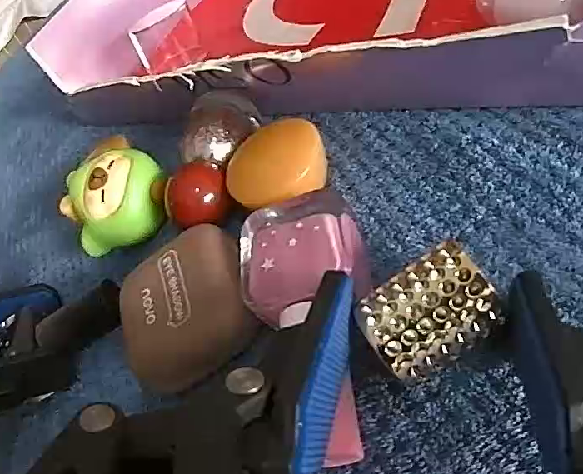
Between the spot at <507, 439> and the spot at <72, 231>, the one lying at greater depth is the spot at <72, 231>.
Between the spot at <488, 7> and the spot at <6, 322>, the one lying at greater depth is the spot at <6, 322>.
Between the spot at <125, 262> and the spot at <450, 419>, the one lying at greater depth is the spot at <125, 262>.
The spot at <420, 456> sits 11.1 centimeters from the camera.
